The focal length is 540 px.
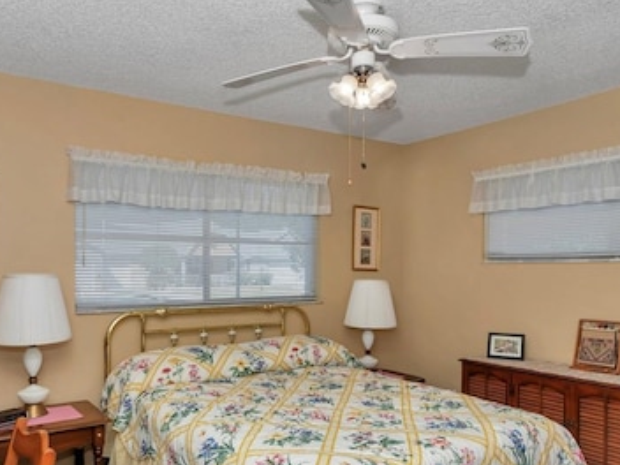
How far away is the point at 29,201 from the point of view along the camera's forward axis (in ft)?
10.9

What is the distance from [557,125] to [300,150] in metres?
1.92

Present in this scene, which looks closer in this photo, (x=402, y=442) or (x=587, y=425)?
(x=402, y=442)

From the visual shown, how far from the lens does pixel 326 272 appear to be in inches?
180

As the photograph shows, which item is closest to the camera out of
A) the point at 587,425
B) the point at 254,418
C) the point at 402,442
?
the point at 402,442

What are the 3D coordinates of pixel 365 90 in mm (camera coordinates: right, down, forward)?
(228, -584, 2292)

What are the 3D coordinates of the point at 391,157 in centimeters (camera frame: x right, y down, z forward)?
(75, -67, 501)

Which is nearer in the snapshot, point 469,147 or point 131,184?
point 131,184

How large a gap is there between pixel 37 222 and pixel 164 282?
91 cm

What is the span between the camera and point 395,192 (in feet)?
16.5

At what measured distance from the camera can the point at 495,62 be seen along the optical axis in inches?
124

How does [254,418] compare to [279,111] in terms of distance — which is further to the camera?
[279,111]

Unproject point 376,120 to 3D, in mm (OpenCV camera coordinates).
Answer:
(515, -871, 4324)

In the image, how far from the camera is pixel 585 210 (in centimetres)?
375

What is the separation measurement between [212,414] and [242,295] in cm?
160

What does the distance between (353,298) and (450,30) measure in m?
2.28

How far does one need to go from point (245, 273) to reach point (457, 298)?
5.84ft

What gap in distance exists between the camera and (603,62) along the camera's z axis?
312cm

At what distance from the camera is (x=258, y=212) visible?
4190 mm

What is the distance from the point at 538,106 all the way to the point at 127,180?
115 inches

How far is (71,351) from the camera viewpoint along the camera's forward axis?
340 centimetres

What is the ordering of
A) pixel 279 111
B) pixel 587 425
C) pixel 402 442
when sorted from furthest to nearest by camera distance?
pixel 279 111 → pixel 587 425 → pixel 402 442

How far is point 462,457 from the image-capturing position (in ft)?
6.87
